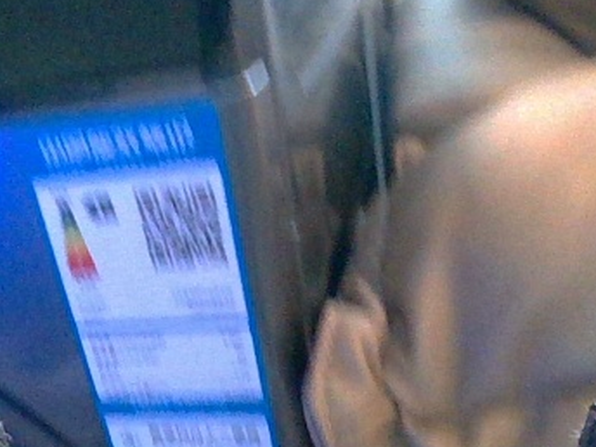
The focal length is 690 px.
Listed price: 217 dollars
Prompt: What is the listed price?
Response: The listed price is 217 dollars.

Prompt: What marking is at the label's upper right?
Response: It has a blurry black-and-white square code that looks like a QR code.

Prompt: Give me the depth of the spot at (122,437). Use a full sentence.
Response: The spot at (122,437) is at a depth of 25.7 centimeters.

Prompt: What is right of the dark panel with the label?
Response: Shiny, wrinkled brownish material.

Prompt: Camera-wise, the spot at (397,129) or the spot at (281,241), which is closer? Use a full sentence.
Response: Looking at the spot at (397,129) and the spot at (281,241), what sits nearer the lens is the spot at (281,241).

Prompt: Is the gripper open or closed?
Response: It can't be told, because the gripper's jaws aren't clearly visible.

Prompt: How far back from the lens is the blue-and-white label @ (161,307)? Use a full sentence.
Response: In this image, the depth of the blue-and-white label @ (161,307) is roughly 22.9 centimeters.

